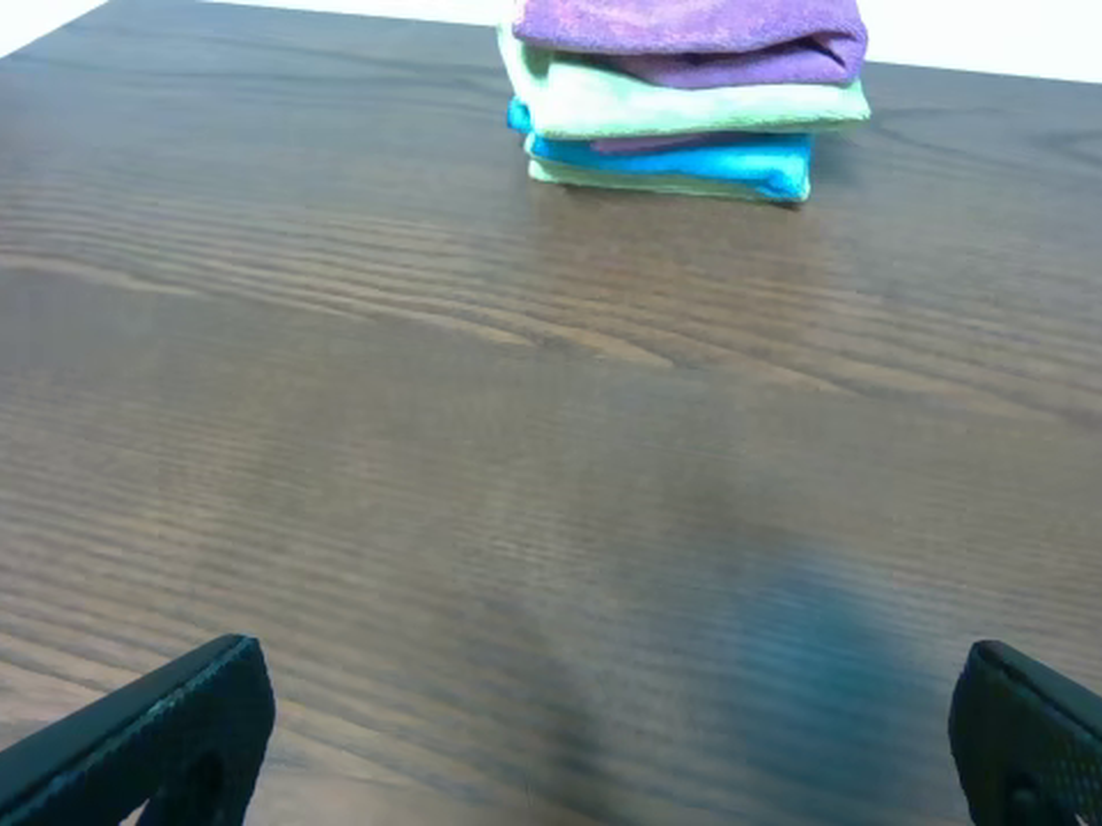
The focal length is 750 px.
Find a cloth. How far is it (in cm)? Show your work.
Location: (591, 104)
Edges: (512, 81), (834, 129)
Size in pixels = sqrt((834 - 512)^2 + (129 - 81)^2) = 326 px
True size ≈ 15.9 cm
Distance = focal length * true size / size in pixels = 750 * 15.9 / 326 = 36.6 cm
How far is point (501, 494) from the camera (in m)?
0.272
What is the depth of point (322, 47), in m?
0.548
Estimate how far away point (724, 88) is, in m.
0.348
